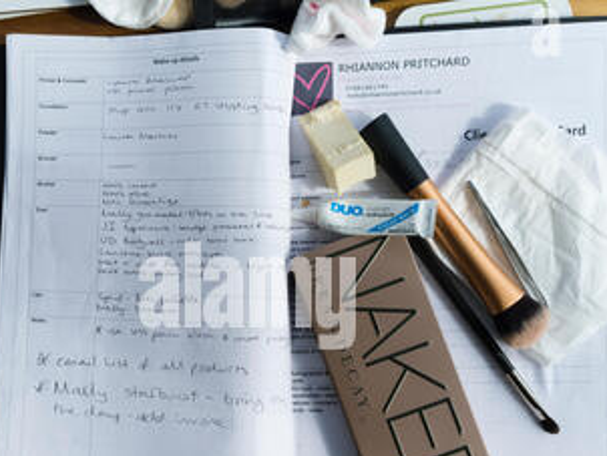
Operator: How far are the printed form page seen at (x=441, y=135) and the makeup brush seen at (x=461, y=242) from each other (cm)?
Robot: 6.5 centimetres
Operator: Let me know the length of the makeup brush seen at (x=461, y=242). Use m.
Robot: 0.156 metres
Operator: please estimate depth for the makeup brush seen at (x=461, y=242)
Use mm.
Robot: 435 millimetres
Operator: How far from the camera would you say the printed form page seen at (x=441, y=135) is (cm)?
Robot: 44.4 centimetres
